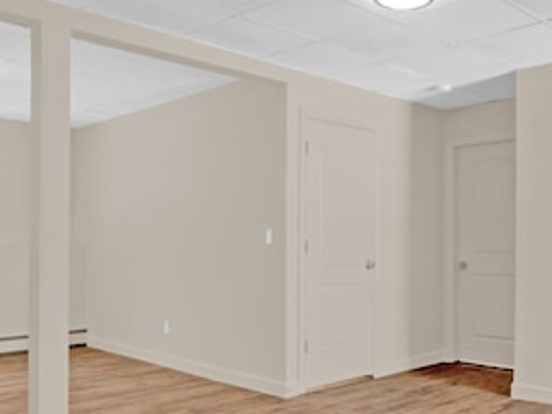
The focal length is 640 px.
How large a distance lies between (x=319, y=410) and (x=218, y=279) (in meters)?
1.70

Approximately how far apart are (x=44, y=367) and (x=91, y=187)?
4.33 m

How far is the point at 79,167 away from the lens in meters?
8.22

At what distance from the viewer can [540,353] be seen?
4.65m

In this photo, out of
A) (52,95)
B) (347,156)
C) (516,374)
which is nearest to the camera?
(52,95)

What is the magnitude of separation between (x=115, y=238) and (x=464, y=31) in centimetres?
471

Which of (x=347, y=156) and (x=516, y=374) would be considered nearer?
(x=516, y=374)

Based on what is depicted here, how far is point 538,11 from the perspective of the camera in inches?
145

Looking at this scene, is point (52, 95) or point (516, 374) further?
point (516, 374)

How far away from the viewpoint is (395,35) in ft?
13.9

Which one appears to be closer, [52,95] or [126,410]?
[52,95]

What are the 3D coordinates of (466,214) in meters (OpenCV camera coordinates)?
(1.95, 0.07, 6.27)

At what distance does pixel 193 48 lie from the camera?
4615mm

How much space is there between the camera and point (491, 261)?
238 inches

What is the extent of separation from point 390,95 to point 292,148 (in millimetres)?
1309

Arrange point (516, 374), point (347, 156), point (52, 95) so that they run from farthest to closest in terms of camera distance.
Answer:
point (347, 156), point (516, 374), point (52, 95)

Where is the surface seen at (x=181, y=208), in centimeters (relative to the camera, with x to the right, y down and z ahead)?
(-88, 2, 638)

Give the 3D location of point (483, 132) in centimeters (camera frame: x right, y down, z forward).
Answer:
(207, -74, 613)

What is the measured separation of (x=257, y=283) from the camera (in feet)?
17.8

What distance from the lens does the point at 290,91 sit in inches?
205

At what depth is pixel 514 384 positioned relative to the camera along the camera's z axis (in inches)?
189

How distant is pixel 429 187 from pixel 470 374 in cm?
187

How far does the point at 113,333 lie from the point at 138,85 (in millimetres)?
2927
